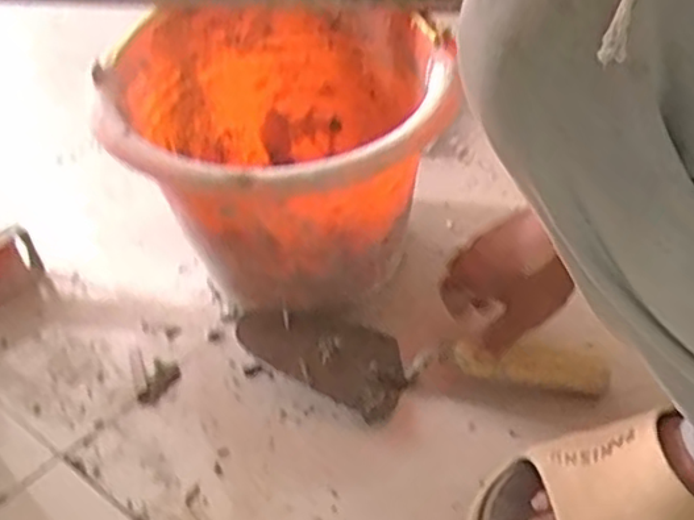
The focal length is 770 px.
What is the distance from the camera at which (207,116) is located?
72.7 centimetres

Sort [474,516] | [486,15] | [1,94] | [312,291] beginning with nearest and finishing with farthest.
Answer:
[486,15] < [474,516] < [312,291] < [1,94]

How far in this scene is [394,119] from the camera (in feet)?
2.31

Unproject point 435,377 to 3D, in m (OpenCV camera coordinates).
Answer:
(0.069, 0.091, 0.589)

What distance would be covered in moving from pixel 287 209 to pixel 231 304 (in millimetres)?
167

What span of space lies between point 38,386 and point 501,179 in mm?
469

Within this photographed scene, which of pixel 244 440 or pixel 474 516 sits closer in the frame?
pixel 474 516

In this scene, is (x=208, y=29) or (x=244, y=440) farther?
(x=208, y=29)

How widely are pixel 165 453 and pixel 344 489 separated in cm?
13.6

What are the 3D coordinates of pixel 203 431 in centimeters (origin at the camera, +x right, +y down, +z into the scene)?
(-10.8, 13.0, 58.3)

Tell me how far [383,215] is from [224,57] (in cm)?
23.1

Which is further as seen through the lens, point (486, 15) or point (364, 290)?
point (364, 290)

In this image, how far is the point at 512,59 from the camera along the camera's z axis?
0.798ft

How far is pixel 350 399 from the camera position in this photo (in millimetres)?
570

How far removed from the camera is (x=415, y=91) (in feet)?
2.24

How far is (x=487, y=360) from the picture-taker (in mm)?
557

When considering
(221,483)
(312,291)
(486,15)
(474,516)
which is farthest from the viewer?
(312,291)

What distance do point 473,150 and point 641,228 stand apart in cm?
57.5

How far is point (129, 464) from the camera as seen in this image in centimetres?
56.3

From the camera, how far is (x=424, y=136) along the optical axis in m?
0.54

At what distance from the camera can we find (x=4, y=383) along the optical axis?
622 mm

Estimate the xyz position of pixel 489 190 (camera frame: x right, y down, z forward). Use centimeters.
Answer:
(14.5, -7.1, 78.0)

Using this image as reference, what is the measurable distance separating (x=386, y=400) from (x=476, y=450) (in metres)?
0.08
